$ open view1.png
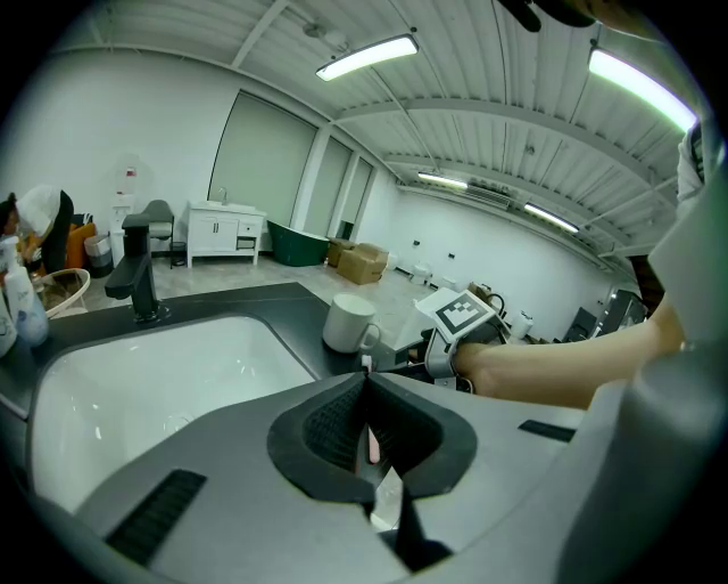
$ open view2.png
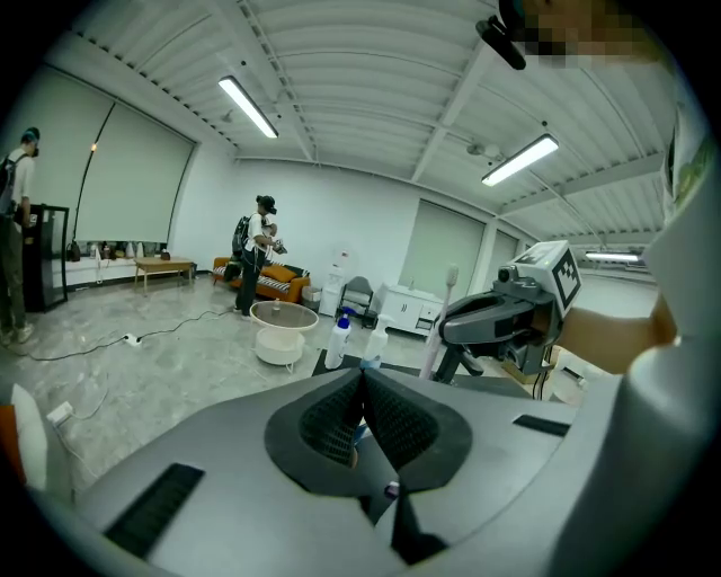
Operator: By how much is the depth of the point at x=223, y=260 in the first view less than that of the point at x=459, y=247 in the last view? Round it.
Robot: 1.1 metres
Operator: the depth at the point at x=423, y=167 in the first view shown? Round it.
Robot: 3.6 metres
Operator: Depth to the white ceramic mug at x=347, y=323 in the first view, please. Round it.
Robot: 0.3 metres
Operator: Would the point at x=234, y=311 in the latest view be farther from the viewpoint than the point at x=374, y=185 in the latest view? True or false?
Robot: false
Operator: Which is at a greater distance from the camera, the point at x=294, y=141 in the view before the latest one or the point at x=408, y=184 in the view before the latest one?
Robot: the point at x=408, y=184 in the view before the latest one
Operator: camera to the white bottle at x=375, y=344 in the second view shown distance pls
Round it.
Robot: 0.4 metres
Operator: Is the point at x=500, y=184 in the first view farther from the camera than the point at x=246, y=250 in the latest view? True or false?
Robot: true
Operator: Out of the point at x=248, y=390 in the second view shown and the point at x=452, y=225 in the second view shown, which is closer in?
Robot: the point at x=248, y=390 in the second view shown
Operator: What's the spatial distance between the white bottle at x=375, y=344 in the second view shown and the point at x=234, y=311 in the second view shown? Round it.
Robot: 2.5 metres
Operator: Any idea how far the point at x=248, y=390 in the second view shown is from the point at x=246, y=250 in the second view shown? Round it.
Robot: 1.5 metres
